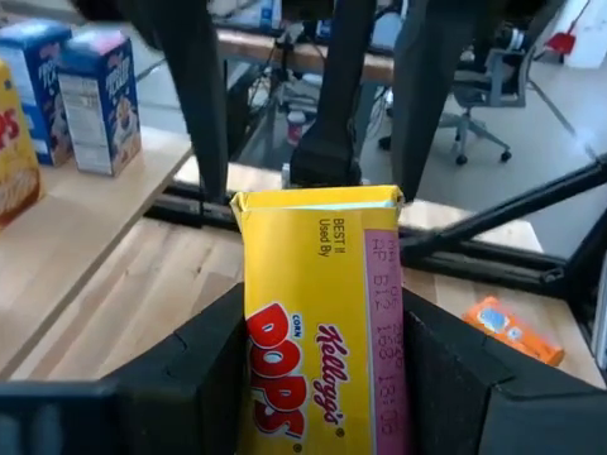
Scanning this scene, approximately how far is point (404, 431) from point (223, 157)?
0.091 meters

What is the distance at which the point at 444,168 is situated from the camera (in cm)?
257.2

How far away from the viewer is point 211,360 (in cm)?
6.4

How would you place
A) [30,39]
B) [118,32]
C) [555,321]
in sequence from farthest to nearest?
[555,321]
[118,32]
[30,39]

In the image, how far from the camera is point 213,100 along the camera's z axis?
0.411 feet

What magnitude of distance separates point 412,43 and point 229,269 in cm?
44.2

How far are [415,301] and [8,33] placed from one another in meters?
0.424

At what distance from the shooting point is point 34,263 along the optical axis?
307 millimetres

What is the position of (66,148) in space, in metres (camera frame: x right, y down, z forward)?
(-0.248, -0.083, 0.416)

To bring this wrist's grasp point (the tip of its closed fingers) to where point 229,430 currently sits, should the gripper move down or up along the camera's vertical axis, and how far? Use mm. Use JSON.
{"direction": "down", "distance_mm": 18}

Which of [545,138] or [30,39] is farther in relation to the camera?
[545,138]

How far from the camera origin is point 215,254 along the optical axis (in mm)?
558

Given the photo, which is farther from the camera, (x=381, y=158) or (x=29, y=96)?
(x=381, y=158)

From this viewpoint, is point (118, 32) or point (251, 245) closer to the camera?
point (251, 245)

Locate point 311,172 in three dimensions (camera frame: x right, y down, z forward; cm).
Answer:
(1.0, -6.7, 50.4)

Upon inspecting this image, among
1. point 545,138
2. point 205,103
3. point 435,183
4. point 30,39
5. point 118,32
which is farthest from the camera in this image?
point 545,138

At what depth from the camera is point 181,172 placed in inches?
26.68

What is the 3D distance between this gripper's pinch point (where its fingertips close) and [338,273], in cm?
3.2

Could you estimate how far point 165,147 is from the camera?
475mm

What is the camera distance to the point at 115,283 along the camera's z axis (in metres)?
0.493

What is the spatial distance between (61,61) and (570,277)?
0.643 metres

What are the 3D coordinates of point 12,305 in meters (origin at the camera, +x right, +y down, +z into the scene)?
(-0.204, 0.054, 0.275)

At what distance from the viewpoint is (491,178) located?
2540mm

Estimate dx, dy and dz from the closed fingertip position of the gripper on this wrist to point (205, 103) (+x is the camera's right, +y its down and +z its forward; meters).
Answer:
(-0.035, -0.058, 0.015)

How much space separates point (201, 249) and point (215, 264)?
0.036 m

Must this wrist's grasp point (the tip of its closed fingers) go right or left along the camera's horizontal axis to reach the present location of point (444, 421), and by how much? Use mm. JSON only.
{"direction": "right", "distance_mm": 19}

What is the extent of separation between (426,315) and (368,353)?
0.015 meters
